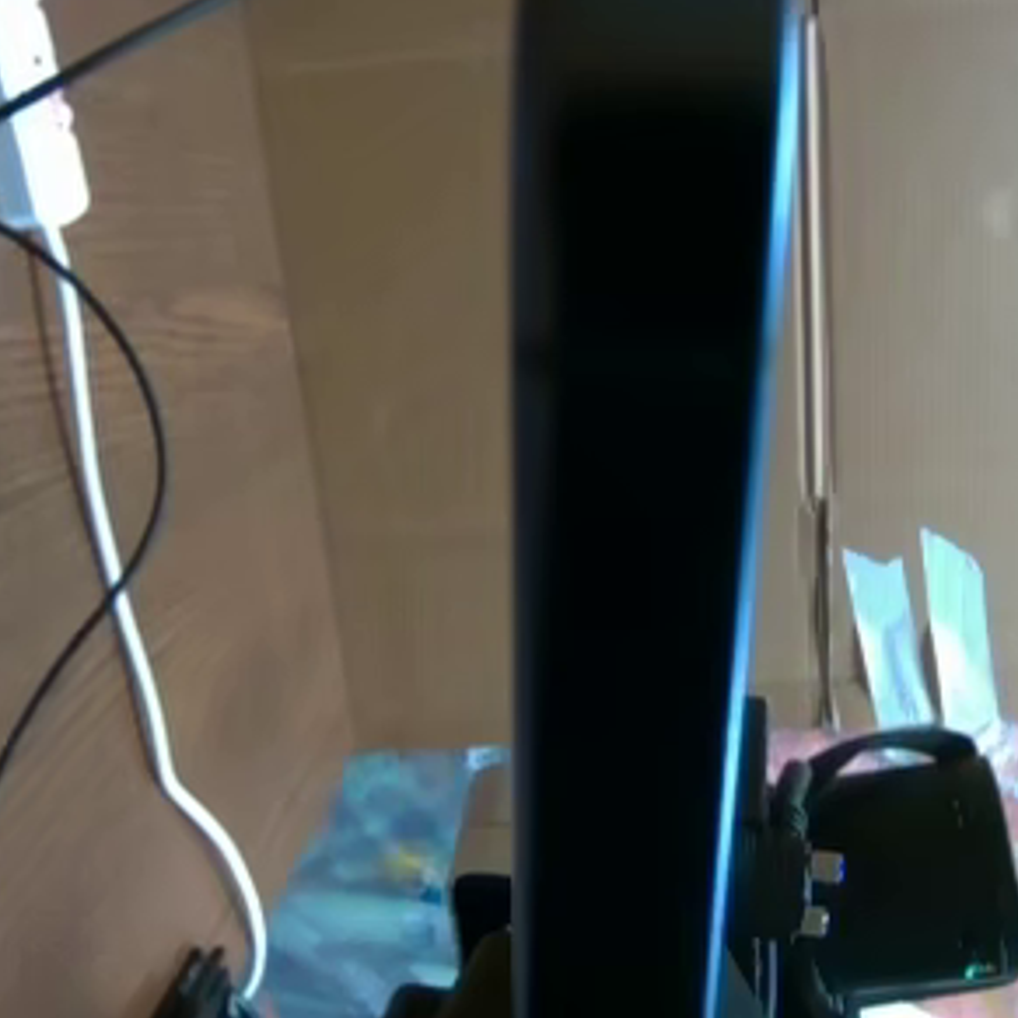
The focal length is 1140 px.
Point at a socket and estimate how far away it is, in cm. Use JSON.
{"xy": [12, 64], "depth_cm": 49.4}
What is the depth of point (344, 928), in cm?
112.8
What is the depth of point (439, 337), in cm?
95.7
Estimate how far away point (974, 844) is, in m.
0.28
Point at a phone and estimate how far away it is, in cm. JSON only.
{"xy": [655, 484], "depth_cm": 4.7}
